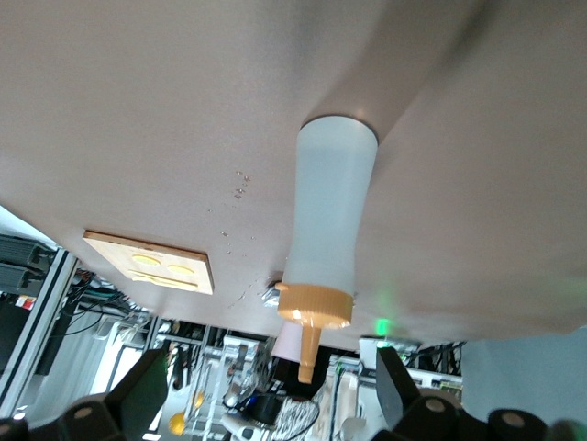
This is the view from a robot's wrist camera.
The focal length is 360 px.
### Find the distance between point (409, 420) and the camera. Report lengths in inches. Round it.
4

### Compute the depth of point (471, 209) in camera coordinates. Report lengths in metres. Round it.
0.39

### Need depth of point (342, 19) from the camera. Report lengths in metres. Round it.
0.21

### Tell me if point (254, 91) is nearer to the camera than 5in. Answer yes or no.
no

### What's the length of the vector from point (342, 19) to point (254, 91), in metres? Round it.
0.09

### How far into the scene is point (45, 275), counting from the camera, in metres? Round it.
0.89

